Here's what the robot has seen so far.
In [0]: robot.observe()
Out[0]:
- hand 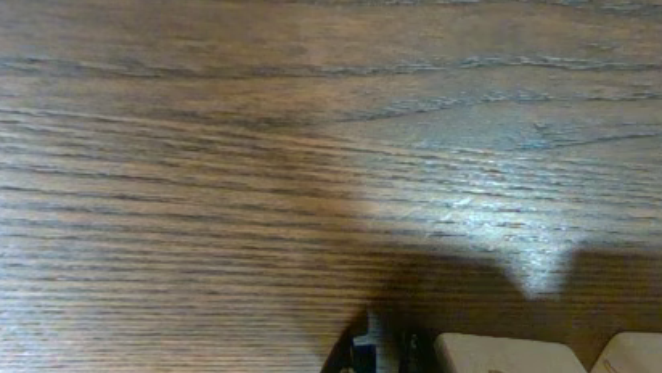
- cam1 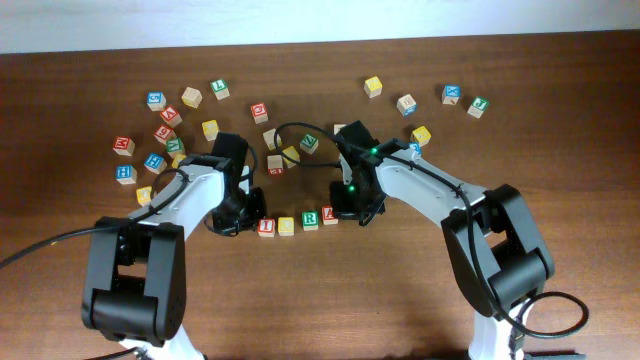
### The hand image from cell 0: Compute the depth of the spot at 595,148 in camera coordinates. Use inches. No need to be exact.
Approx. 3 inches

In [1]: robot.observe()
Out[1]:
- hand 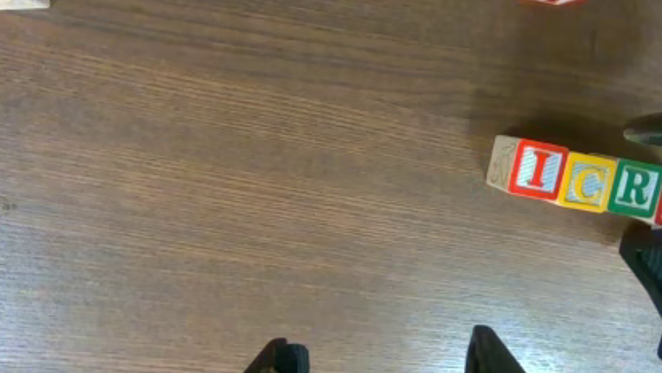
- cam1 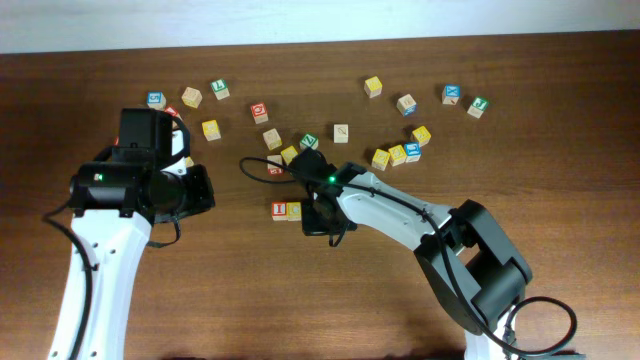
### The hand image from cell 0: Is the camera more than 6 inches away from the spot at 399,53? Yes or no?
No

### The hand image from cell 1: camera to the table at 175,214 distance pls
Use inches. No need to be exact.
Approx. 11 inches

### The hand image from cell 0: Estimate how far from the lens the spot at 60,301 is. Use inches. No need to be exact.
Approx. 3 inches

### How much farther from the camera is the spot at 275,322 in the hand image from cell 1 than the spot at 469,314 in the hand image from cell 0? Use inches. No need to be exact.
8 inches

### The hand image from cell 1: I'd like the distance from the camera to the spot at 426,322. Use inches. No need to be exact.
Approx. 12 inches

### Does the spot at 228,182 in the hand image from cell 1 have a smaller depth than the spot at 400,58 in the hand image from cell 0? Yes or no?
No

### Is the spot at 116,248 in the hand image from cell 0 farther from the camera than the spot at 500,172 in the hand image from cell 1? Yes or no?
No

